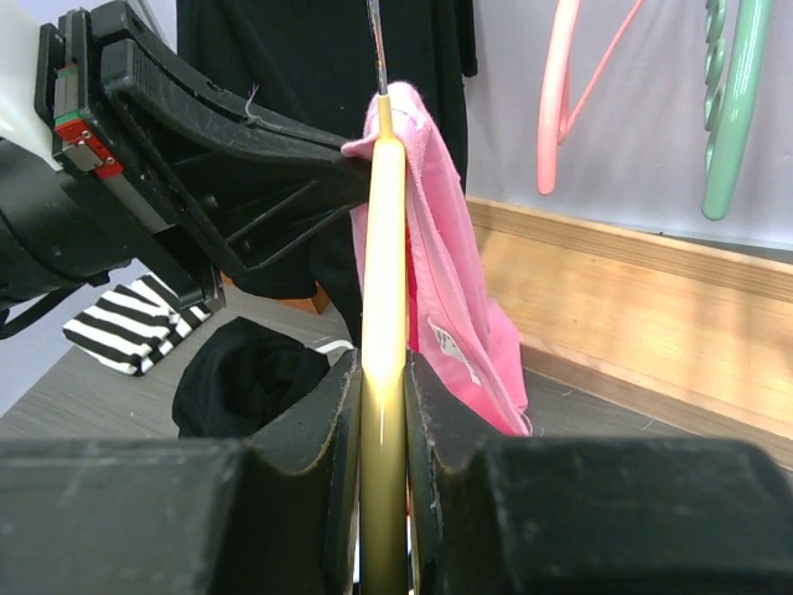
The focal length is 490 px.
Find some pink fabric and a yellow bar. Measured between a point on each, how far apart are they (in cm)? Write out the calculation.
Pink fabric: pixel (466, 335), depth ≈ 23.1 cm
Yellow bar: pixel (384, 471), depth ≈ 11.1 cm
Difference across the image ≈ 4.4 cm
Depth difference = 23.1 - 11.1 = 12.0 cm
Straight-line distance = sqrt(difference across the image^2 + depth difference^2) = sqrt(4.4^2 + 12.0^2) = 12.8 cm
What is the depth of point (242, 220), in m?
0.204
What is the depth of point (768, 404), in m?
0.514
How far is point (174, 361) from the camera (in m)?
0.743
